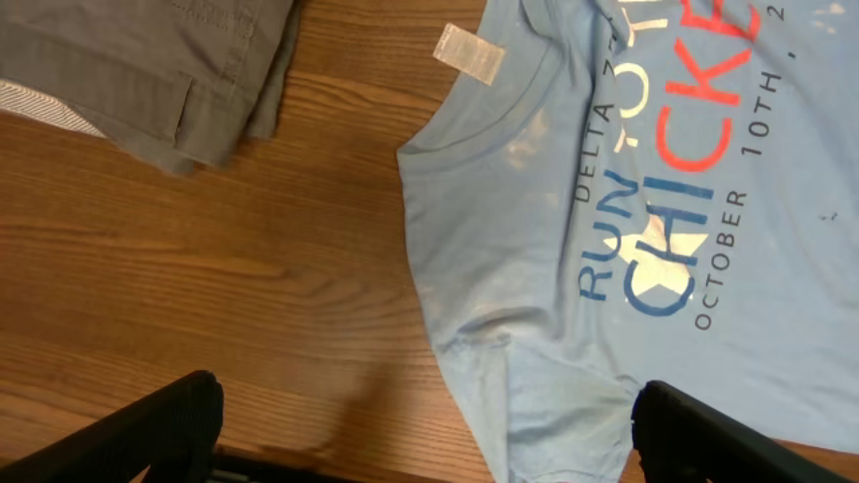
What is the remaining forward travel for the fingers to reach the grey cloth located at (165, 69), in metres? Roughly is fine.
0.22 m
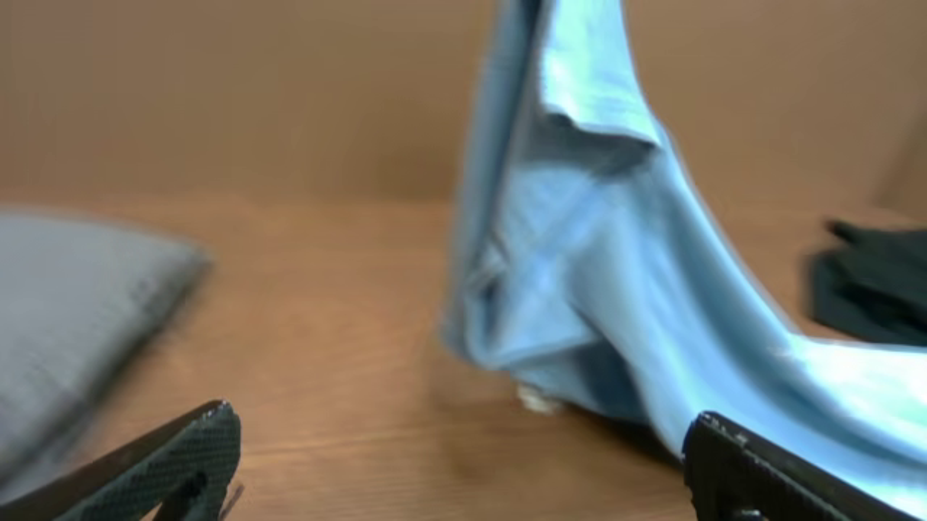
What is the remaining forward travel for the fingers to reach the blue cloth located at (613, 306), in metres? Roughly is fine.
0.14 m
